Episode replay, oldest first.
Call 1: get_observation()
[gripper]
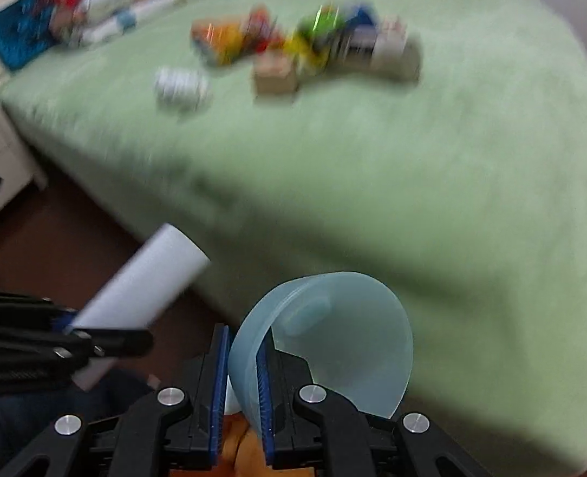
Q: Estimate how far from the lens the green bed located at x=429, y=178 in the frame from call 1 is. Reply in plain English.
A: The depth is 196 millimetres.
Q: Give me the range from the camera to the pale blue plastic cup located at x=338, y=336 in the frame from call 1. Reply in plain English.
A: It's roughly 142 millimetres from the lens.
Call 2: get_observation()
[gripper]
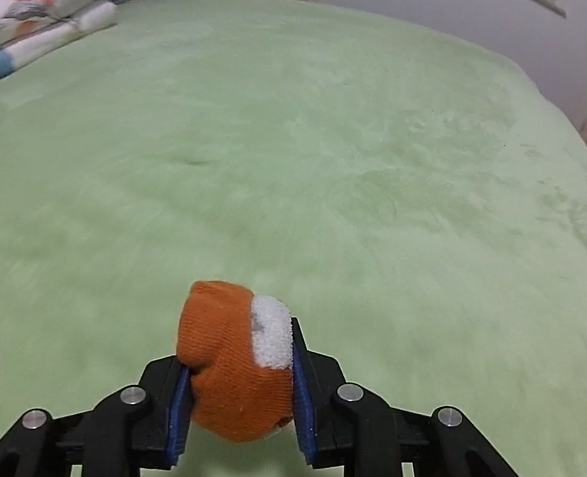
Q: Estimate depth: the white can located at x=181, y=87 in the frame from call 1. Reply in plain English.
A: Close to 282 millimetres.
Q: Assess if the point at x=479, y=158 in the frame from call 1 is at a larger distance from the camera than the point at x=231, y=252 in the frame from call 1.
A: no
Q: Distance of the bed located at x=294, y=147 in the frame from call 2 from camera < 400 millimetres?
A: yes
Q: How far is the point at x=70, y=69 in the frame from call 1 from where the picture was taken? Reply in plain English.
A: Depth: 738 millimetres.
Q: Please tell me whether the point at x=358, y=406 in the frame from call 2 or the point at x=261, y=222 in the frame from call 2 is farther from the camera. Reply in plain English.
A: I'd go with the point at x=261, y=222 in the frame from call 2.
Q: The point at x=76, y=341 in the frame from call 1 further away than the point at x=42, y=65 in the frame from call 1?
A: no
